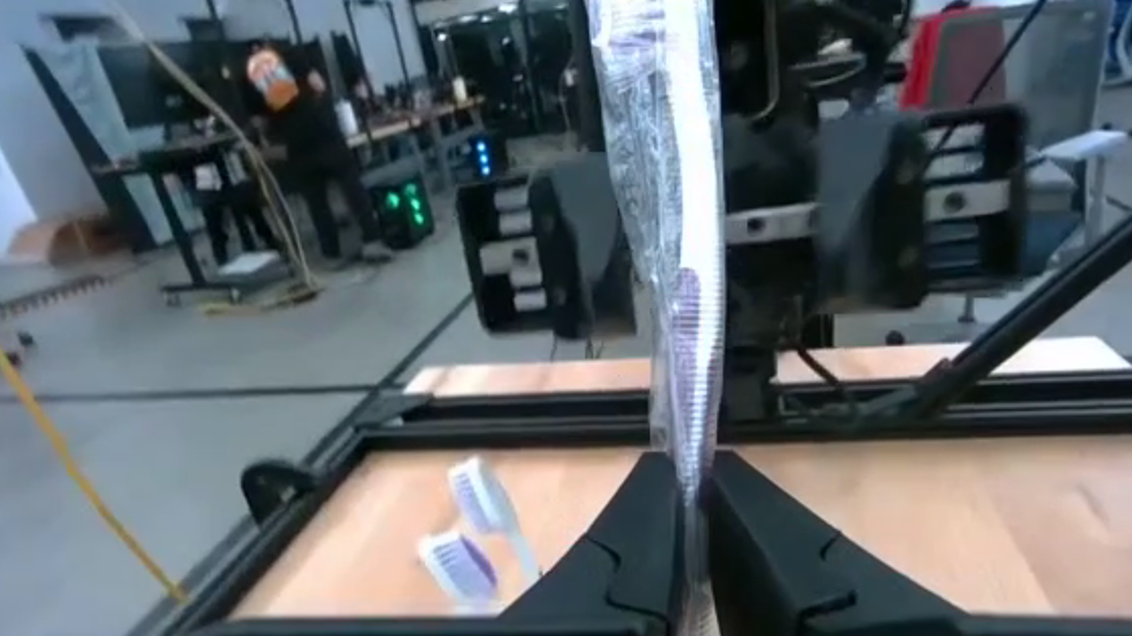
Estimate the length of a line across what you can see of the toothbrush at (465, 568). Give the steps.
Physical size ≈ 1.7 cm
Edge pixels: (442, 586), (484, 555)
Apparent size = √((484 − 442)² + (586 − 555)²) = 52 px
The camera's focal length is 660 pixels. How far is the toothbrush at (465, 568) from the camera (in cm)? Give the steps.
Distance = focal length × physical size / apparent size = 660 × 1.7 / 52 = 21.6 cm
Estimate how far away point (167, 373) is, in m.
3.130
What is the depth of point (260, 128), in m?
3.987
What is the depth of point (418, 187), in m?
4.584
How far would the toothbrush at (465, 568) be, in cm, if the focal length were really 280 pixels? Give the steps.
Distance = focal length × physical size / apparent size = 280 × 1.7 / 52 = 9.2 cm
